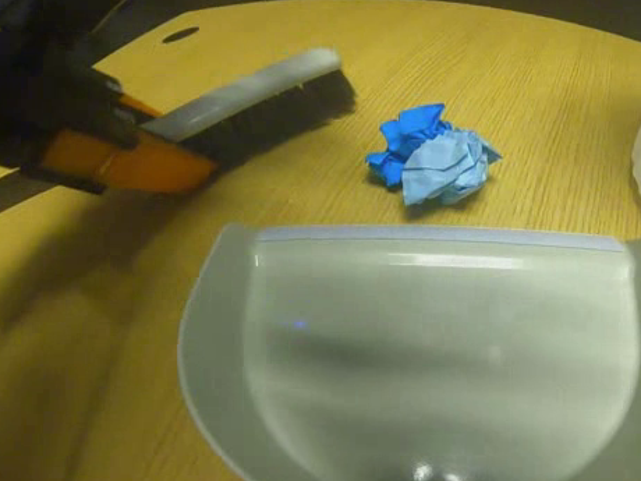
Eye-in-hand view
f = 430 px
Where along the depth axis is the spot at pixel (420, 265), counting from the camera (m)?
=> 0.183 metres.
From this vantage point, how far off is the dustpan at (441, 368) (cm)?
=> 15.5 centimetres.
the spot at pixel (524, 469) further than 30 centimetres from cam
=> No.
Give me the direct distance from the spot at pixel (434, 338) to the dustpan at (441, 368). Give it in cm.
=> 1.5 centimetres.
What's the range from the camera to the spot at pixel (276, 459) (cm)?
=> 13.5 centimetres.
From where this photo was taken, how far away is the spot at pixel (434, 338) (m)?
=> 0.164 metres.
